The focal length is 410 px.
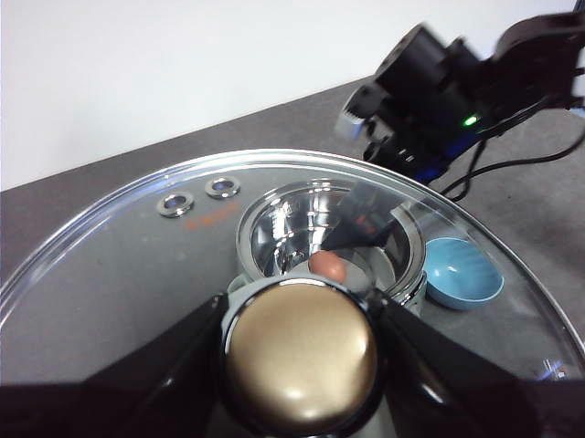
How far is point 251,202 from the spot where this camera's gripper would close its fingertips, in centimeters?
8.1

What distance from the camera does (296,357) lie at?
98 mm

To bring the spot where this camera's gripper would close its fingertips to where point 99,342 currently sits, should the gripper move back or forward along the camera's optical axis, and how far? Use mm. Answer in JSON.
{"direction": "forward", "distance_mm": 29}

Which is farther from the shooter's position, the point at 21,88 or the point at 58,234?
the point at 21,88

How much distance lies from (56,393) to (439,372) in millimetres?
66

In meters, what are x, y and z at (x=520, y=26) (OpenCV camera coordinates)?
(0.183, -0.160, 0.345)

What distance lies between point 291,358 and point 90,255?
0.110m

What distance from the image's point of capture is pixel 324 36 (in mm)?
979

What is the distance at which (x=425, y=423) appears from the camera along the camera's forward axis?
0.289ft

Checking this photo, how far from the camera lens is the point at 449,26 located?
1.187 meters

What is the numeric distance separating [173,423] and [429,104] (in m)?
0.351

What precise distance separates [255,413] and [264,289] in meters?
0.030

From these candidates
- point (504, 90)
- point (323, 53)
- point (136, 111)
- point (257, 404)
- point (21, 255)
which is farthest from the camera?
point (323, 53)

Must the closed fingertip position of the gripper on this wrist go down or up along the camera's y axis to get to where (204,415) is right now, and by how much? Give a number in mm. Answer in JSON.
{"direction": "down", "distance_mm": 22}

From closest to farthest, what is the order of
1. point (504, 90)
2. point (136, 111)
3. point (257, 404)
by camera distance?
1. point (257, 404)
2. point (504, 90)
3. point (136, 111)

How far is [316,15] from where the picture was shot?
0.931 m

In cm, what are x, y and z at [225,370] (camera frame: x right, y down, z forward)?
(-1.8, 3.7, 10.1)

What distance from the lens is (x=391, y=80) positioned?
1.216ft

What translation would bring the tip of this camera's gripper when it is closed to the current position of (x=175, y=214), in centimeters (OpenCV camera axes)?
(-5.5, -2.9, 5.2)

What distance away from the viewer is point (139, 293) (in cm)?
17.2

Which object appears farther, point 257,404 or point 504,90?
point 504,90

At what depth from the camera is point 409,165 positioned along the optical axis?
0.418m

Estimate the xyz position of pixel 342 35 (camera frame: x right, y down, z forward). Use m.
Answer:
(0.104, -0.447, 1.005)

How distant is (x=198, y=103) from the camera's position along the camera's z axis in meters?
0.915

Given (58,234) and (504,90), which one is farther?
(504,90)

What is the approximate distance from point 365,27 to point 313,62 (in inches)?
6.13

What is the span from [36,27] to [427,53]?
0.643 meters
